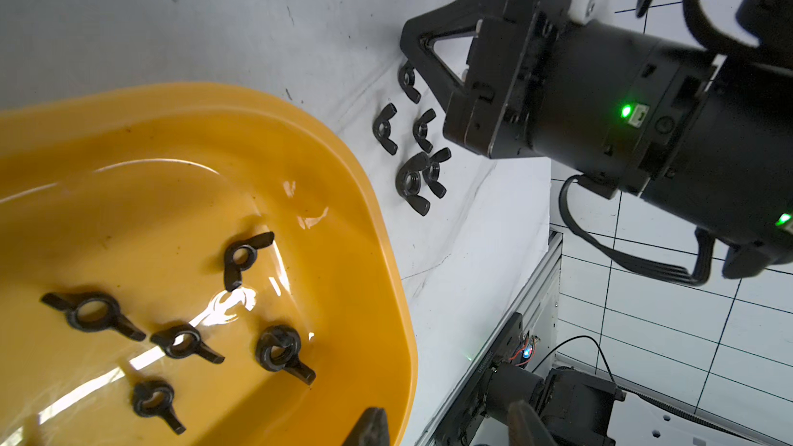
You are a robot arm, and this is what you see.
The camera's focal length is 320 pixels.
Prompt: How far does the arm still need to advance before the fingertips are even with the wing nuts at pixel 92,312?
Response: 2.0 centimeters

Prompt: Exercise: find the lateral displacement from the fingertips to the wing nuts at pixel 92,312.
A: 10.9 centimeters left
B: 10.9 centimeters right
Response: A

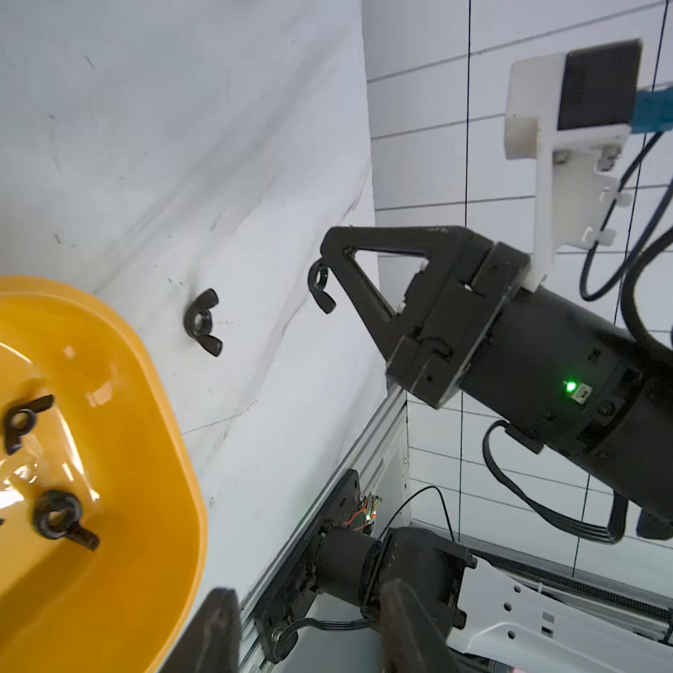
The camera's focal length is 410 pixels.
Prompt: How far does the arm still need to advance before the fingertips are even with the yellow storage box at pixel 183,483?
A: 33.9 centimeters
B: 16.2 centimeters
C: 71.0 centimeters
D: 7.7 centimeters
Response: D

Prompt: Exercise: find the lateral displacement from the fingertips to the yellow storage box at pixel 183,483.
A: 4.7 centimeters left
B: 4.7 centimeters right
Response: A

